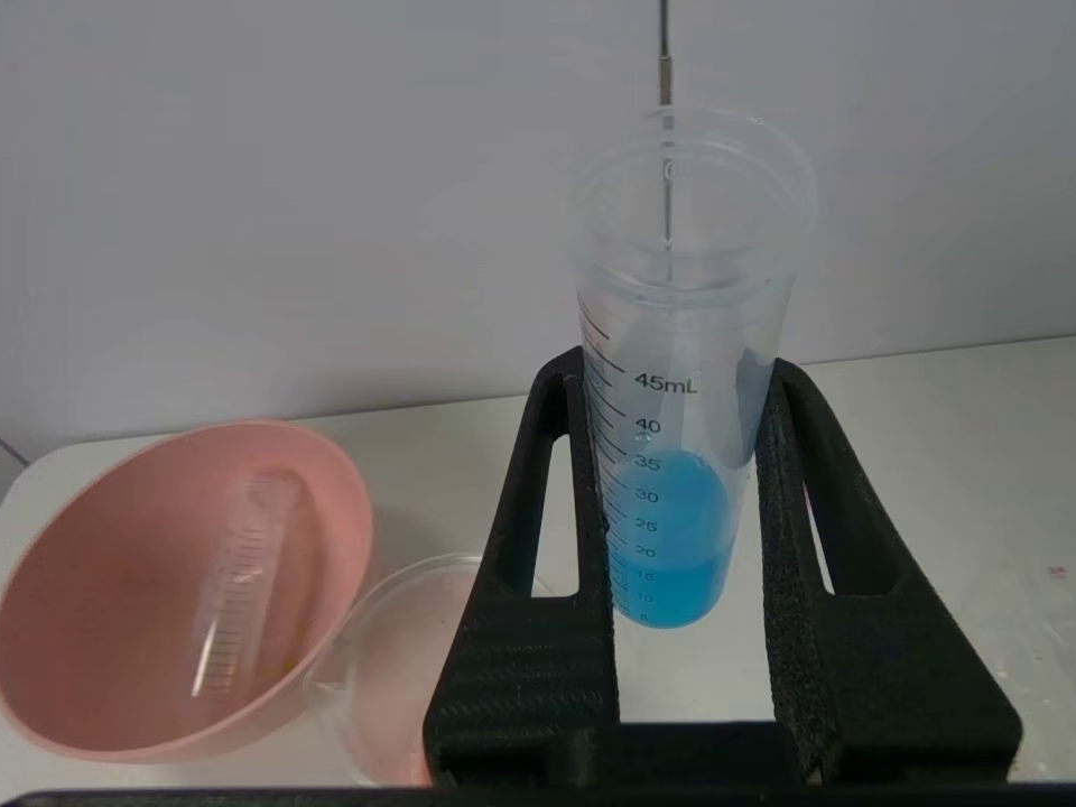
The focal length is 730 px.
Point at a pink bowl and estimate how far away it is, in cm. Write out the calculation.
Location: (90, 637)
Edges: (46, 527), (316, 654)
Size in pixels = √((316 − 46)² + (654 − 527)²) = 298 px
Physical size ≈ 12.7 cm
Distance = focal length × physical size ÷ size in pixels = 730 × 12.7 ÷ 298 = 31.1 cm
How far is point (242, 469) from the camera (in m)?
0.355
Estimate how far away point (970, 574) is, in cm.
35.0
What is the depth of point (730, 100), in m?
0.311
